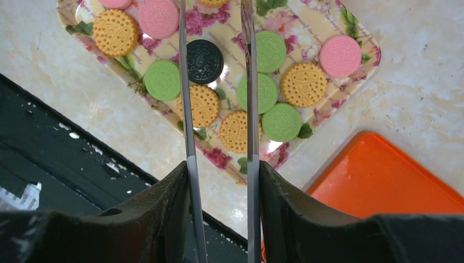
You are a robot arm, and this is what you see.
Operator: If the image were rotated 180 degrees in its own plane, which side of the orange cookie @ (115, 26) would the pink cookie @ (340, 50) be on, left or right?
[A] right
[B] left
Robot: B
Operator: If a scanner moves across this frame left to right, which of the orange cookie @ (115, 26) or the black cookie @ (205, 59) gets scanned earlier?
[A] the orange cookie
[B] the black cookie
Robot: A
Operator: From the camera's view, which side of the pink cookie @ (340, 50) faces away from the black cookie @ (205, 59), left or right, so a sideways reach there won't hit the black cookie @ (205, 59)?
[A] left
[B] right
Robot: B
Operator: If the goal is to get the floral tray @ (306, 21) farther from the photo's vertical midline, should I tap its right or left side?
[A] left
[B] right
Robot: A
